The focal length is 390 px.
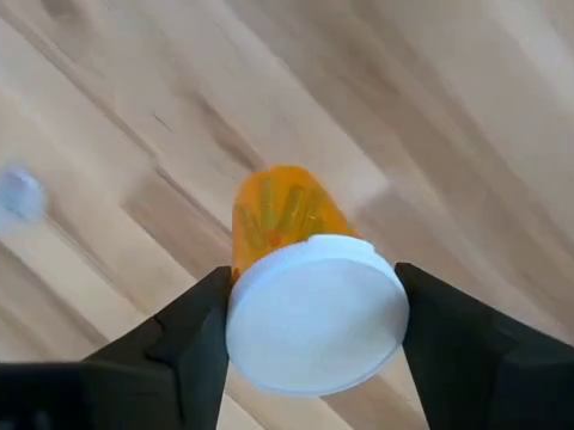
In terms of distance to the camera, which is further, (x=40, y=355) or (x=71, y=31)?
(x=40, y=355)

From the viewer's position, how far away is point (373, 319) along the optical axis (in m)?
0.09

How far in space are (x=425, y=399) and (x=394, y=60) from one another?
165 mm

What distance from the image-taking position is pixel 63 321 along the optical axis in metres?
0.28

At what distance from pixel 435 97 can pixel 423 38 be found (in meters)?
0.03

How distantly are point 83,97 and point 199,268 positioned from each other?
0.12 m

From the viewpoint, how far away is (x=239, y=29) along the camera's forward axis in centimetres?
20.1

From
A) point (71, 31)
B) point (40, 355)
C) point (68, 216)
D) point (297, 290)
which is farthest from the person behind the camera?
point (40, 355)

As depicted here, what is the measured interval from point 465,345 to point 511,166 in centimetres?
16.9

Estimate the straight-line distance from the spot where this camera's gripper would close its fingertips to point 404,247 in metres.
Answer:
0.13

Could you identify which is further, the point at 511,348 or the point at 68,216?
the point at 68,216

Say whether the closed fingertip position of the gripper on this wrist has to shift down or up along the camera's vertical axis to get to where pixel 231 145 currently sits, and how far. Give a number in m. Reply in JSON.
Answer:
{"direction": "up", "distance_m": 0.058}

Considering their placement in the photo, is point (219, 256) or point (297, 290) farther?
point (219, 256)

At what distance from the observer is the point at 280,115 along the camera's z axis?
213mm

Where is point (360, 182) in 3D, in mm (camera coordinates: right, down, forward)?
(41, -18, 220)

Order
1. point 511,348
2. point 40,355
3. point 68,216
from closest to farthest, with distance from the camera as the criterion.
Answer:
point 511,348 → point 68,216 → point 40,355

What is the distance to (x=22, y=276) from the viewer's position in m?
0.27

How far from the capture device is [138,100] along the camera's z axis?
21.9 centimetres

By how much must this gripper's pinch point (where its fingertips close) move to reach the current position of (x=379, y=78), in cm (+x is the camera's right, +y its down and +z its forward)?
(4.0, -8.9, 9.1)

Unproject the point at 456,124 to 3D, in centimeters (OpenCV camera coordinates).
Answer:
(8.8, -4.7, 20.4)

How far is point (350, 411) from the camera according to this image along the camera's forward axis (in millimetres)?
273

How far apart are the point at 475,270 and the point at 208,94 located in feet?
0.60

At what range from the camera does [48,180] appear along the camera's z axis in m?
0.24

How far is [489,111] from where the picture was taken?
0.20 metres

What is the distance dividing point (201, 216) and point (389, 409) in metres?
0.18

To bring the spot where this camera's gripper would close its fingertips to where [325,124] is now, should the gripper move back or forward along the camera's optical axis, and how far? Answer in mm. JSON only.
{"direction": "forward", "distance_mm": 102}

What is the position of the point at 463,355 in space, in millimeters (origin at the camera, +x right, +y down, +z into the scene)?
(32, 26, 72)
